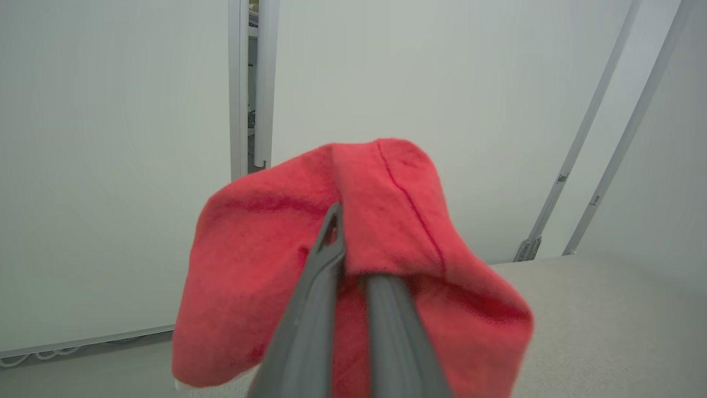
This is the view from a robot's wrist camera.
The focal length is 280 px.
Operator: Is the point at x=508, y=233 further away from the camera than the point at x=530, y=148? (Y/N)
Robot: Y.
Operator: Next: the point at x=534, y=77 or the point at x=103, y=132, which is closer to the camera?
Robot: point at x=103, y=132
Operator: Find the real distance, not the image one, between the point at x=508, y=233 and the point at x=103, y=132. Answer in centimeters. Number only.
Robot: 135.6
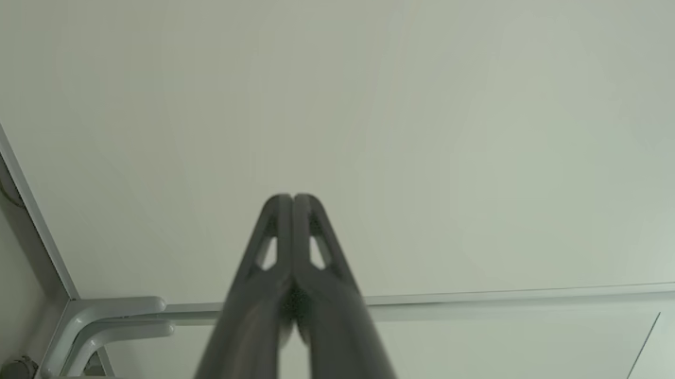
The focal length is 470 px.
Operator: Is the point at x=228, y=72 further away from the camera than the point at x=97, y=351? (Y/N)
Robot: N.
Operator: Next: the point at x=585, y=273 or the point at x=373, y=62, which is closer to the camera?
Robot: point at x=373, y=62
Operator: Find the real distance, not the image one, between the point at x=28, y=226 and the point at x=608, y=152. Answer in centimeters. Number only.
Robot: 101.7
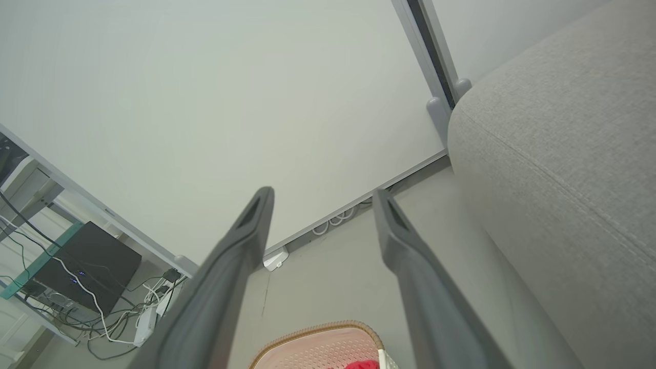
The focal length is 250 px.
Operator: Is the point at x=175, y=131 further away from the camera than the point at x=230, y=190? (Y/N)
Robot: N.
Operator: Next: the point at x=317, y=204 or the point at x=131, y=288, which is closer to the camera?
Robot: point at x=317, y=204
Operator: Find the real distance, not the image one, between the point at x=131, y=288 and the point at x=402, y=142. Answer in centimeters. Number only.
Robot: 192.3
